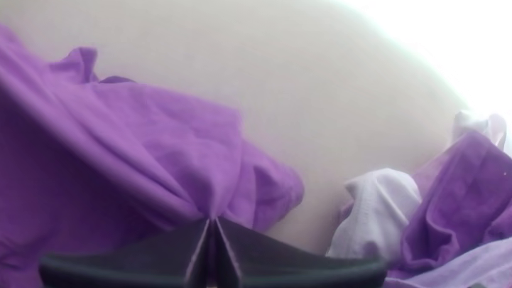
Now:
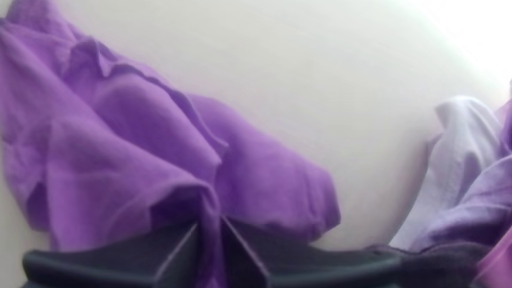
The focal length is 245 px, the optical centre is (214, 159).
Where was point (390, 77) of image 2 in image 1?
[298, 152]
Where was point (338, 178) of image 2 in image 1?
hidden
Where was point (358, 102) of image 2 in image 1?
hidden
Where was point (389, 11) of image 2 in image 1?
[306, 62]
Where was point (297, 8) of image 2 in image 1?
[200, 89]
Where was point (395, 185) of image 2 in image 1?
hidden
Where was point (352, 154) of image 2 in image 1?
hidden
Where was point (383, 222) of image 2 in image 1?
hidden
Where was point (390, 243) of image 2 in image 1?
out of view
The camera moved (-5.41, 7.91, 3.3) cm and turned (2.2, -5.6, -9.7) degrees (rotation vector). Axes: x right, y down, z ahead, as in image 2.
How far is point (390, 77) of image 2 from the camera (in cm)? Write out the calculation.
Match in image 1: (298, 152)
Lens distortion: too large to triangulate
Depth ≈ 14.9 cm
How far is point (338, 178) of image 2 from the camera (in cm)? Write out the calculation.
Match in image 1: hidden, so can't triangulate
Depth ≈ 14.7 cm
